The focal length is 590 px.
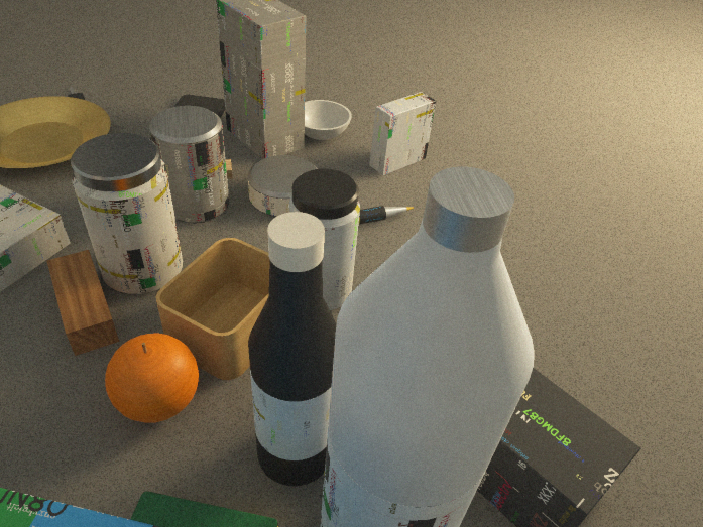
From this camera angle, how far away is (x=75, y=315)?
51.3 centimetres

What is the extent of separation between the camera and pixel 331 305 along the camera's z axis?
1.865ft

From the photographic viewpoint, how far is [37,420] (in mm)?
470

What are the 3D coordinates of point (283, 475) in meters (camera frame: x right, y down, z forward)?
(-0.051, 0.158, 0.435)

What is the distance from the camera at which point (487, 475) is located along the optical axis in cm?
43.3

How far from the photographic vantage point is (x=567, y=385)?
1.753ft

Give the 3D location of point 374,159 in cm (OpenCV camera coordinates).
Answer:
(3.0, -13.3, 75.7)

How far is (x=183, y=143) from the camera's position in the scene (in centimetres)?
58.9

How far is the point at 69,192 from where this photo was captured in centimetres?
68.8

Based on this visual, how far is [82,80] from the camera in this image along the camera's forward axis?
88.8cm

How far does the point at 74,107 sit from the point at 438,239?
745 mm

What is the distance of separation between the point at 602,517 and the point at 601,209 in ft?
1.34

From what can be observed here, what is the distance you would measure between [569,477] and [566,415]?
4.8cm

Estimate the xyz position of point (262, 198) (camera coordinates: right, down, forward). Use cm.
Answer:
(-10.1, -7.4, 66.5)

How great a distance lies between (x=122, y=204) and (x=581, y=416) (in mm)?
402

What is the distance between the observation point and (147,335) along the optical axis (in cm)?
46.6

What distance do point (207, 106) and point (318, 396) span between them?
59.1 cm

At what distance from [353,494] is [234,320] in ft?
0.95
